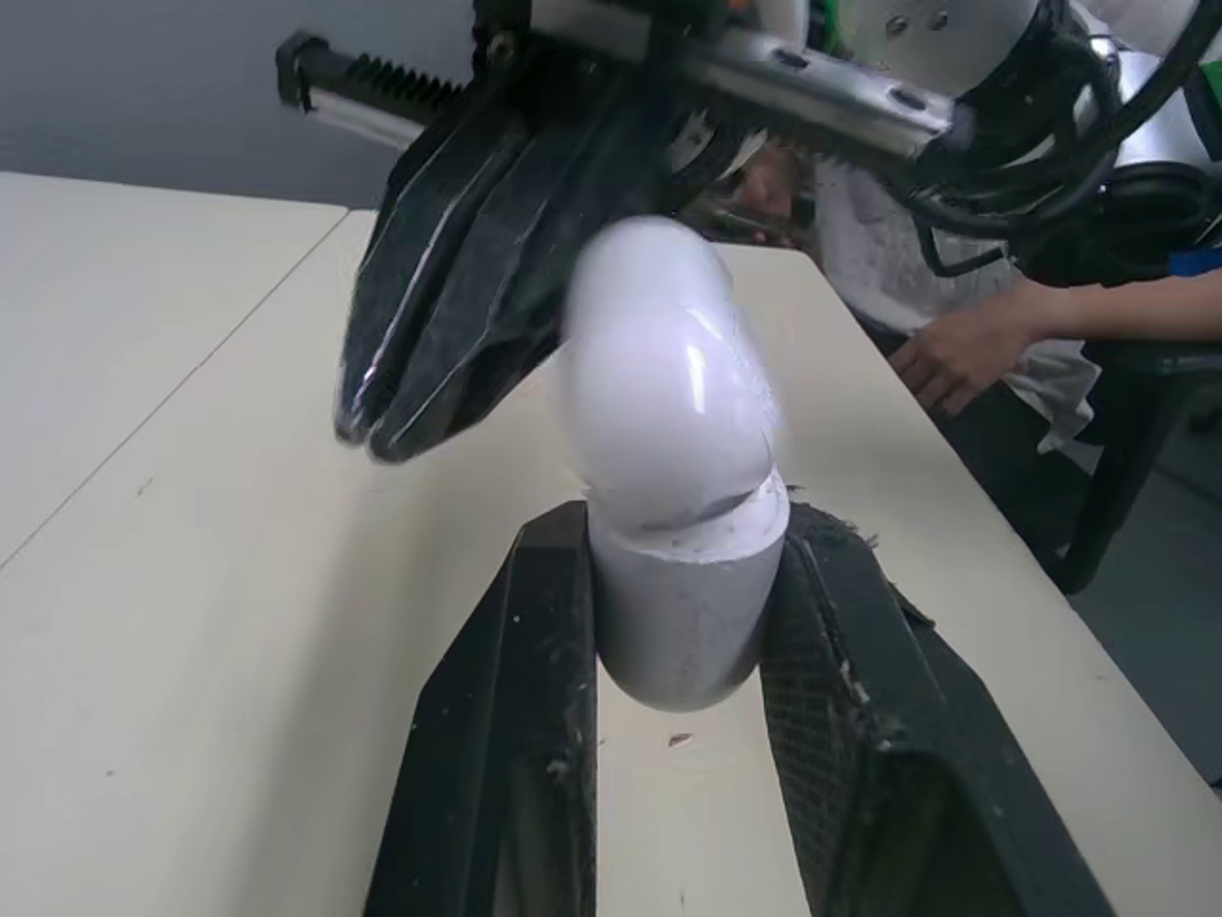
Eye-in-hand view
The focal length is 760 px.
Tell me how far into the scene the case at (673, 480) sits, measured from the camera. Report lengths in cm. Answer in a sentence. In camera coordinates, the case at (673, 480) has a depth of 7 centimetres.
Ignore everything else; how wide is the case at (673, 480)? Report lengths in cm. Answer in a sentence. The case at (673, 480) is approximately 2 centimetres in width.
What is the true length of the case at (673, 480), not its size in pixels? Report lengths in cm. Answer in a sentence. Physically, the case at (673, 480) is about 5 centimetres in length.
